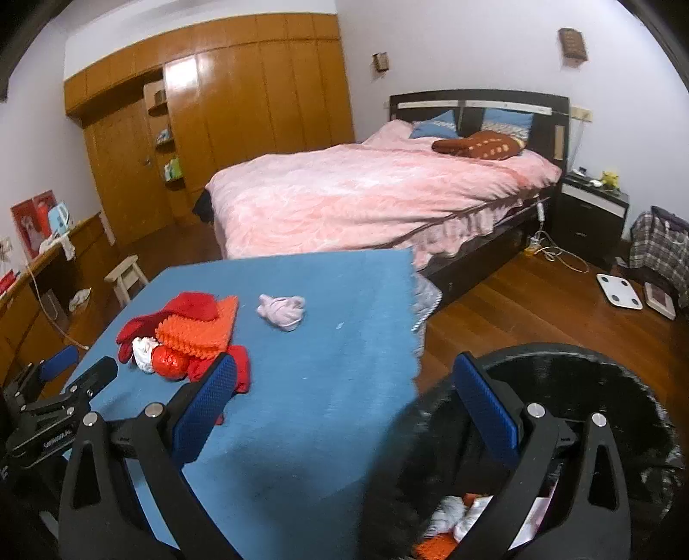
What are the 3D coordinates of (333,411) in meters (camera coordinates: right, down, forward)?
(-0.012, 0.125, 0.235)

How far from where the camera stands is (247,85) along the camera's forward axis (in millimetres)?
2266

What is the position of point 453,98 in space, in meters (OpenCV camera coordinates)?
(0.955, -1.632, 1.784)

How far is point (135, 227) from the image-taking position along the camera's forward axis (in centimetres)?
267.0

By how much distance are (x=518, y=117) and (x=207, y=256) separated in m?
2.59

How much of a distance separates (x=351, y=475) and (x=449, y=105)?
101.76 inches

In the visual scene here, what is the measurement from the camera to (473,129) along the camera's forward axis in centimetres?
168.8

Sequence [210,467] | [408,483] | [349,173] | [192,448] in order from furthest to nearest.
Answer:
[349,173] > [210,467] > [408,483] > [192,448]

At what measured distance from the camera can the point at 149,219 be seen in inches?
108.31

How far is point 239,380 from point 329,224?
514 millimetres

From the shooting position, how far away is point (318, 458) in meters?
0.19

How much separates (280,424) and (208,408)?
0.17 m

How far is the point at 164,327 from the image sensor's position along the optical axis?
258mm

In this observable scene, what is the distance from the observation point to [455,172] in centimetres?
92.5

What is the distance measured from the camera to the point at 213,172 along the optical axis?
2.58m

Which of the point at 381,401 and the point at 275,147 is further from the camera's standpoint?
the point at 275,147

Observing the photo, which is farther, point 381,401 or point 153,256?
point 153,256
